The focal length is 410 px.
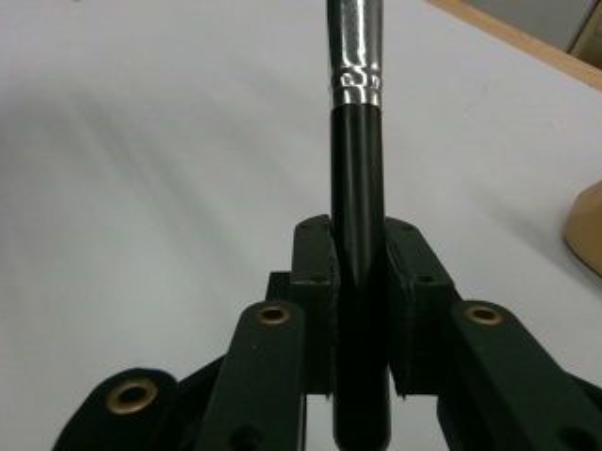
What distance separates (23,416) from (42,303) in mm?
50

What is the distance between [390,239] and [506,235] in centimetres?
18.8

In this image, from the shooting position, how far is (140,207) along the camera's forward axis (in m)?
0.234

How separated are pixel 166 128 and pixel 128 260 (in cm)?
10.9

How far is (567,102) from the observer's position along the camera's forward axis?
343 millimetres

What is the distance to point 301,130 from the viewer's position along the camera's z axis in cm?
29.0

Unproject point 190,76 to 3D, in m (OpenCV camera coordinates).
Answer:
(-0.087, -0.118, 0.326)

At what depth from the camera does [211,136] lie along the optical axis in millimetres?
279

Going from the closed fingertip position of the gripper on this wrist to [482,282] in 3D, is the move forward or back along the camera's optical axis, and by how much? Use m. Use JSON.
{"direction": "forward", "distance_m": 0.102}

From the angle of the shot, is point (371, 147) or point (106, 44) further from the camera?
point (106, 44)

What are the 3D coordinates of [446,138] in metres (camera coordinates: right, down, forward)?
(0.107, -0.064, 0.296)

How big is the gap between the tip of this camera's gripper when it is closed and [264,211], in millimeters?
131

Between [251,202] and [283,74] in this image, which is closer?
[251,202]

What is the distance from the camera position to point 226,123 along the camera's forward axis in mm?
290

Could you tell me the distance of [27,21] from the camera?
36.1cm

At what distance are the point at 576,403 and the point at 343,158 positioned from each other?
5.3cm

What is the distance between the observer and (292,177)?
0.257 m

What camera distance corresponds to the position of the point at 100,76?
31.6 centimetres

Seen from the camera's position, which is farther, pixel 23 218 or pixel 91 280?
pixel 23 218

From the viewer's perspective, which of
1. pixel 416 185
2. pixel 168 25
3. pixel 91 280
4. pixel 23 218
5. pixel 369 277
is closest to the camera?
pixel 369 277

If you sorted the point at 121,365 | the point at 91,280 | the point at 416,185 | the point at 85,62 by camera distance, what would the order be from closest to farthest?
the point at 121,365, the point at 91,280, the point at 416,185, the point at 85,62

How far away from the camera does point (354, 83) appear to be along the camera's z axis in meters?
0.078

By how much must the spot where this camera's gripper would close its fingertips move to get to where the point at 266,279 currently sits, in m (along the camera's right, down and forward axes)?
(-0.031, 0.021, 0.097)

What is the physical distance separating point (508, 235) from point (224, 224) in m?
0.166

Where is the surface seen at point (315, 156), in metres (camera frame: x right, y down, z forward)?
(0.010, -0.046, 0.272)

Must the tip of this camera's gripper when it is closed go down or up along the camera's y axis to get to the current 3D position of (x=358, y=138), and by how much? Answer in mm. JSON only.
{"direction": "up", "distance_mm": 23}

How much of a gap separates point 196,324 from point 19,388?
0.072 metres
